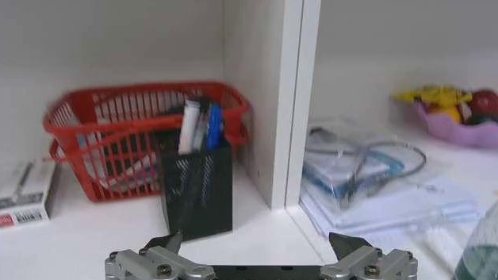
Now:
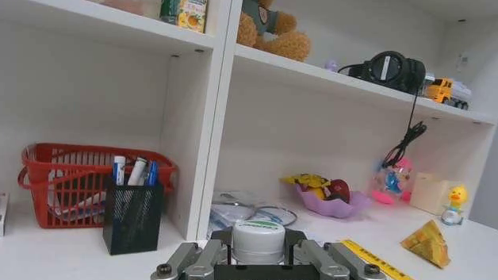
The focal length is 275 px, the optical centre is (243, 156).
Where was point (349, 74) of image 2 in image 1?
out of view
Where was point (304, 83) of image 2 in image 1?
out of view
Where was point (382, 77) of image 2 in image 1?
out of view
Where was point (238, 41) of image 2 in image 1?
out of view
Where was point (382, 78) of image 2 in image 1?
out of view
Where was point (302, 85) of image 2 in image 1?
out of view
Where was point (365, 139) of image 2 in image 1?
out of view
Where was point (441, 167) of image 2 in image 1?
out of view
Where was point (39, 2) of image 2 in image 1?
out of view
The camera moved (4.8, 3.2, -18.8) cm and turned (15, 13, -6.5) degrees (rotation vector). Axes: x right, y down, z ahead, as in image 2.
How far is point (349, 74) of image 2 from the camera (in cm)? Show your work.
Same point in image 1: out of view, so can't triangulate
Estimated depth ≈ 82.4 cm
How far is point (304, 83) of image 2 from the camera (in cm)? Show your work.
Same point in image 1: out of view, so can't triangulate
Estimated depth ≈ 72.1 cm
